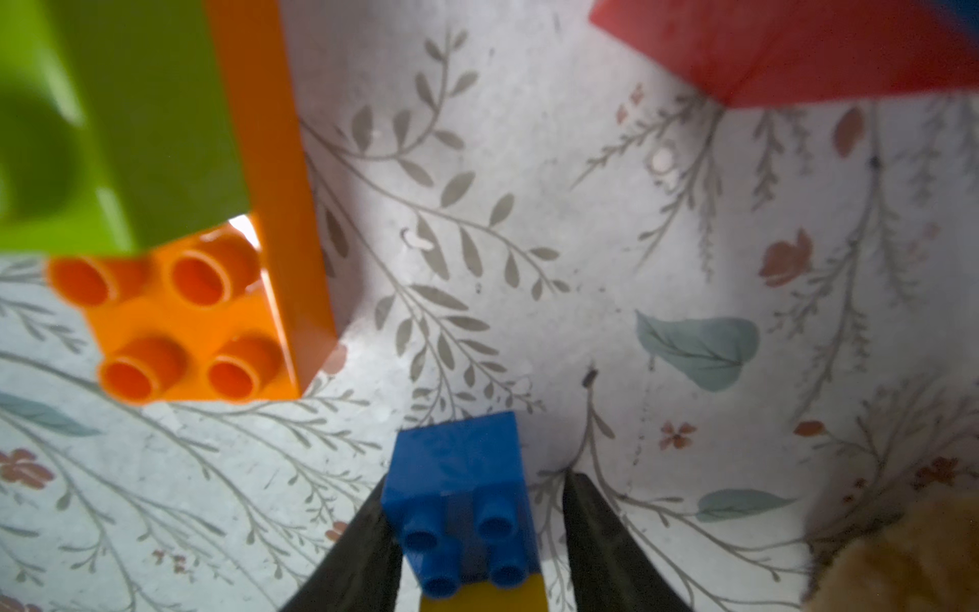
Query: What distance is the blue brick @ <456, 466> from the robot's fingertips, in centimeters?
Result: about 2.5 cm
